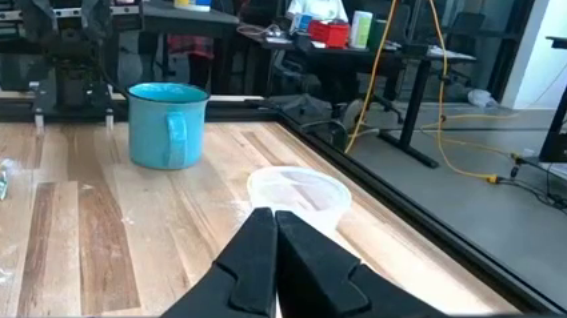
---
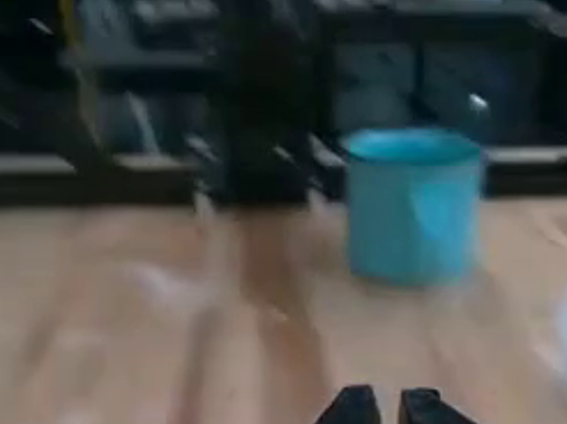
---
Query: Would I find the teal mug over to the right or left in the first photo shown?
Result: Left
